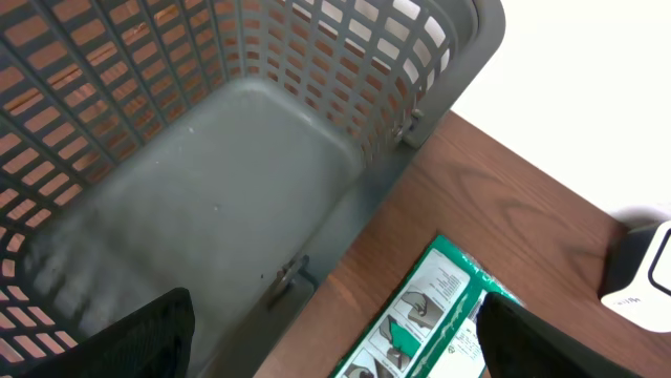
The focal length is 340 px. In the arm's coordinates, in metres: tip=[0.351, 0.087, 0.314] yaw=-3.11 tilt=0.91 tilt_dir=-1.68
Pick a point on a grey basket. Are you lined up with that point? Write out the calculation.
Grey basket: pixel (320, 83)
Spot straight below the gripper: (284, 340)
Error right in the image ≈ 0.017 m
Error up in the image ≈ 0.300 m
Image right, in the arm's axes = (cos(yaw), sin(yaw)) = (cos(-3.11), sin(-3.11)) = (-1.000, -0.032)
Image up, in the arm's axes = (-sin(yaw), cos(yaw)) = (0.032, -1.000)
Move = error right × image right + error up × image up = 0.017 × (-1.000, -0.032) + 0.300 × (0.032, -1.000) = (-0.007, -0.301) m
Goal = tip + move = (0.351, 0.087) + (-0.007, -0.301) = (0.344, -0.214) m
Distance to move = √((-0.007)² + (-0.301)²) = 0.301 m
Lined up (within 0.02 m)? 0.301 ≥ 0.02, so no
